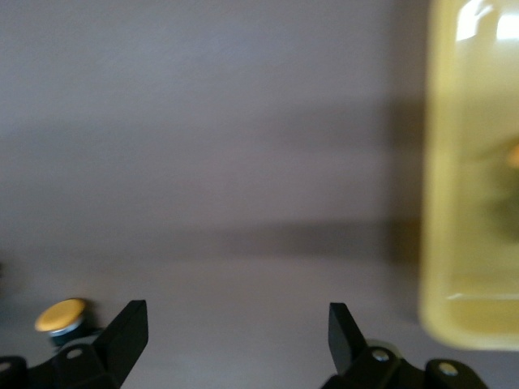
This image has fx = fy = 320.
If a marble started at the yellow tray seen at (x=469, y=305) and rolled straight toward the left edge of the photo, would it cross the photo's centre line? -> Yes
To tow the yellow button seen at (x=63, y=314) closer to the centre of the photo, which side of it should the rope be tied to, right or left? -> Right
